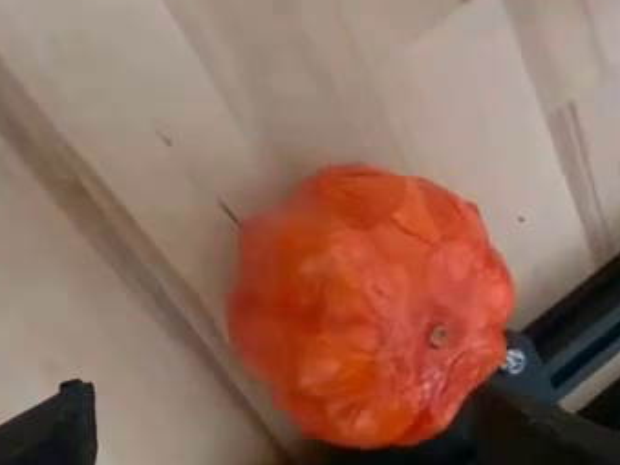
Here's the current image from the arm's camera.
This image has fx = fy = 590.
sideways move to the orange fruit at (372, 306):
0.9 in to the right.
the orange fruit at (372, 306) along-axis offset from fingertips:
1.6 in.
